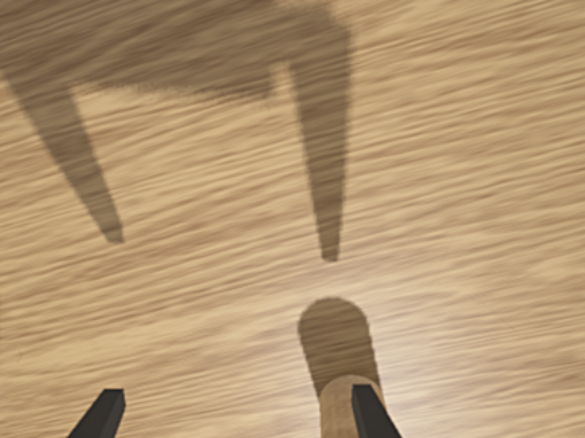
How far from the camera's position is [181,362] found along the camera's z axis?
0.185 meters

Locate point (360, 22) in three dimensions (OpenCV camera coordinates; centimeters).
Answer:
(2.2, -6.5, 14.3)

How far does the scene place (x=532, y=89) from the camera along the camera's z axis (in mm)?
149

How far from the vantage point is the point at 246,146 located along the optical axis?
157mm

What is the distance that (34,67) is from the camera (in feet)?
0.492

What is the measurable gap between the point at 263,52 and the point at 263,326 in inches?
4.10

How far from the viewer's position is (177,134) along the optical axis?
0.511ft

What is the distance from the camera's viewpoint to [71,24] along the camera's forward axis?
0.477 ft

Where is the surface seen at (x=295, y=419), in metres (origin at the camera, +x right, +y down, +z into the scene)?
(0.001, 0.087, 0.192)

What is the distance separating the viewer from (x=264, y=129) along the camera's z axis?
0.155 metres

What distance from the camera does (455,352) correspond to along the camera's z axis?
180mm

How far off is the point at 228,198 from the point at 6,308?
4.18 inches

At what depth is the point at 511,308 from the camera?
0.173m

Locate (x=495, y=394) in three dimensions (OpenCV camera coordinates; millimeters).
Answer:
(83, 72, 185)
